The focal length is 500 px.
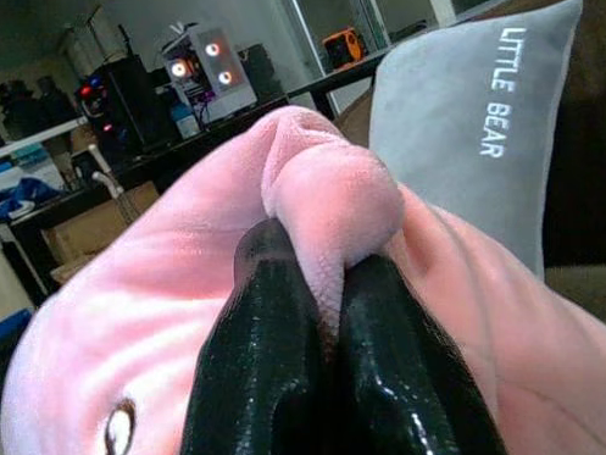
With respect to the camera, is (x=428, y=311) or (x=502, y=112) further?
(x=502, y=112)

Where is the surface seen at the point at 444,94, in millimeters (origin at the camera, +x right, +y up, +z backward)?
(158, 150, -562)

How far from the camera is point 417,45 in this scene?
62.1 cm

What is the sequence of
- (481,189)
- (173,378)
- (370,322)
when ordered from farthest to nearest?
1. (481,189)
2. (173,378)
3. (370,322)

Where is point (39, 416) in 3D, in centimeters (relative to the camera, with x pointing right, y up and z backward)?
(-6.6, -4.8, -12.3)

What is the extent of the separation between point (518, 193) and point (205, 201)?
46.3 centimetres

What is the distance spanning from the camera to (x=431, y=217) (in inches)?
4.77

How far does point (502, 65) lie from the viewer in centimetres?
53.7

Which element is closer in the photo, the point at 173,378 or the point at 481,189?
the point at 173,378

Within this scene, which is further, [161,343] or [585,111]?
[585,111]

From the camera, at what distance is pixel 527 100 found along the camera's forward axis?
1.732 feet

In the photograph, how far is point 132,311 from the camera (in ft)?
0.38

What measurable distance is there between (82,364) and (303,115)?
7.7cm

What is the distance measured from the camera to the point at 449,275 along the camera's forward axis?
0.11 metres

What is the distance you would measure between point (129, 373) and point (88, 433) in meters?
0.01

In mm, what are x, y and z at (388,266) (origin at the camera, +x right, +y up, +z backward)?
(13, -6, -75)

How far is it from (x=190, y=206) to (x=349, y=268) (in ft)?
0.19

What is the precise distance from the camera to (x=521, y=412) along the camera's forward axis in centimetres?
10.2

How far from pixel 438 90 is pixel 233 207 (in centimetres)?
50.9

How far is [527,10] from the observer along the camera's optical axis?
66.2 centimetres

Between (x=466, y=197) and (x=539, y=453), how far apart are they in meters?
0.45

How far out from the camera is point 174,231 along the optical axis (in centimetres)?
12.0

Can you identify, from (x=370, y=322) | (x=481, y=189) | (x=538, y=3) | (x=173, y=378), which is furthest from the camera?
(x=538, y=3)
